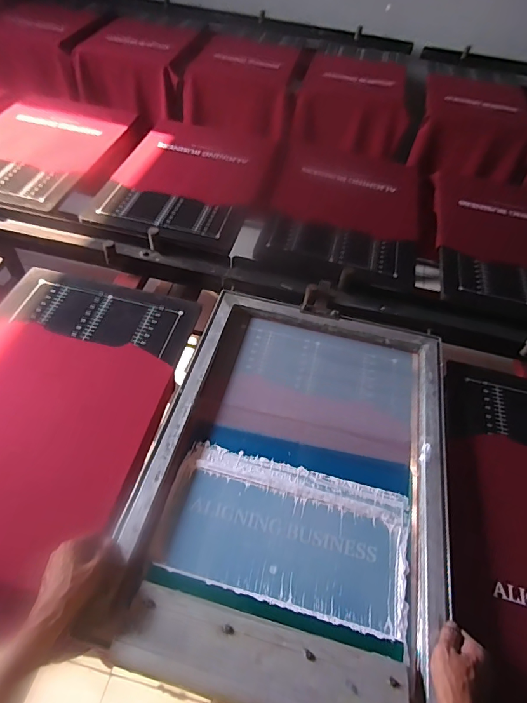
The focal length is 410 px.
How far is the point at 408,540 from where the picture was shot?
24.01 inches

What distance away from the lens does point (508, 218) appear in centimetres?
121.2

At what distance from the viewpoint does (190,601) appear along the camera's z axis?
50.6 centimetres

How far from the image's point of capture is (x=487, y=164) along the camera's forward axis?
1.662 m

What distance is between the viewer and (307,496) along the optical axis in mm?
637

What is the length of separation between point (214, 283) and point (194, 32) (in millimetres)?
1545

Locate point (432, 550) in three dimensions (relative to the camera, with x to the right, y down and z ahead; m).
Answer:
(0.241, 0.285, 0.576)

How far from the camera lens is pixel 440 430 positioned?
2.327 ft

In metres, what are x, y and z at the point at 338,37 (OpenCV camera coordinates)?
(0.329, -1.390, 1.962)

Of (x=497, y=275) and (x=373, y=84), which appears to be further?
(x=373, y=84)

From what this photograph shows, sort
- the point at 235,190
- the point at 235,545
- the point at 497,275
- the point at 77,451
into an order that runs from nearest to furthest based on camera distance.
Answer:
1. the point at 235,545
2. the point at 77,451
3. the point at 497,275
4. the point at 235,190

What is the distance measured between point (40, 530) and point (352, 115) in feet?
5.517

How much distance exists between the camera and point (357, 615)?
536 millimetres

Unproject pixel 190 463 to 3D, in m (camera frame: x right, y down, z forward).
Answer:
(-0.119, 0.183, 0.651)

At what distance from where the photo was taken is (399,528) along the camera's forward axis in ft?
2.032

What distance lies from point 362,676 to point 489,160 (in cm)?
178.4

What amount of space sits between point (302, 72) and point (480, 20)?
2.610 ft

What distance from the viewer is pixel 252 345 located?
0.836 m

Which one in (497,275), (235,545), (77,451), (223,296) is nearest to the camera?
(235,545)

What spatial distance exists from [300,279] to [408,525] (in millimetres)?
562

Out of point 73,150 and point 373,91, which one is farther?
point 373,91

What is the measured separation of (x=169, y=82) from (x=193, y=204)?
3.035 ft

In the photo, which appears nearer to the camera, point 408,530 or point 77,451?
point 408,530
